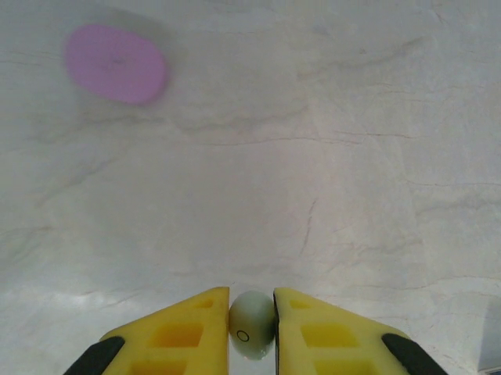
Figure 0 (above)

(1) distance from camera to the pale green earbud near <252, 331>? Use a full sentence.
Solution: The pale green earbud near <252, 331> is at a depth of 9 centimeters.
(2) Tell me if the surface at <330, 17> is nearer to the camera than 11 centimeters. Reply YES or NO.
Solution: NO
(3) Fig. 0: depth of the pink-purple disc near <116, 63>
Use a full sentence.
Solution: The camera sees the pink-purple disc near <116, 63> at a depth of 18 centimeters.
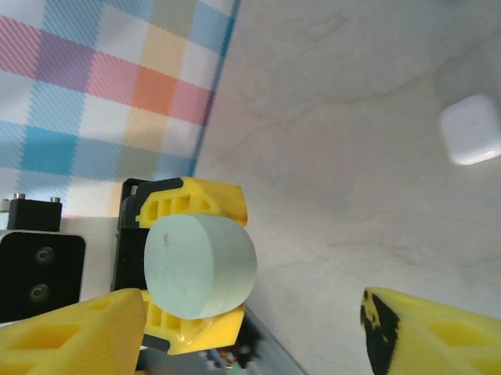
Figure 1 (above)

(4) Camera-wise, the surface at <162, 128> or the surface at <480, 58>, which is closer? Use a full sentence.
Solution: Of the surface at <162, 128> and the surface at <480, 58>, the shallower in depth is the surface at <480, 58>.
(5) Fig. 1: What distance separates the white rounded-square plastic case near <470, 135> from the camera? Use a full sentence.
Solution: The z-distance from the camera to the white rounded-square plastic case near <470, 135> is 27 centimeters.
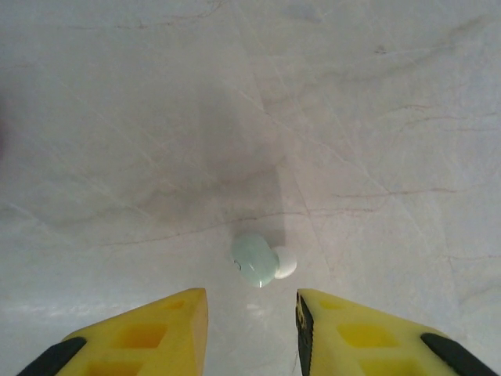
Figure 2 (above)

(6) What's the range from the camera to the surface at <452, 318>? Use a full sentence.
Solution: In camera coordinates, the surface at <452, 318> has a depth of 15 centimeters.
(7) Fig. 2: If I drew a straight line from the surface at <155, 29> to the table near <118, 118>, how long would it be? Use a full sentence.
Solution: From the surface at <155, 29> to the table near <118, 118> it is 3 centimeters.
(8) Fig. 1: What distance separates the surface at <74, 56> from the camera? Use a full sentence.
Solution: The depth of the surface at <74, 56> is 58 centimeters.
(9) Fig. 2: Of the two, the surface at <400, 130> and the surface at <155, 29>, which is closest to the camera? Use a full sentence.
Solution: Comparing the surface at <400, 130> with the surface at <155, 29>, the nearer to the camera is the surface at <155, 29>.
